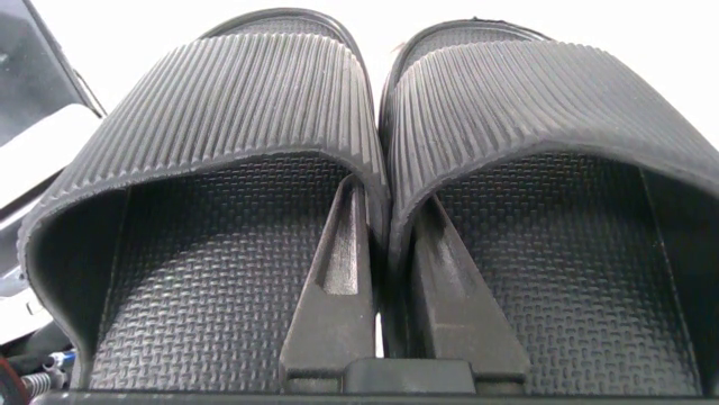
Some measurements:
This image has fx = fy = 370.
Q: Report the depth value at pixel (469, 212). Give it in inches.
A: 5 in
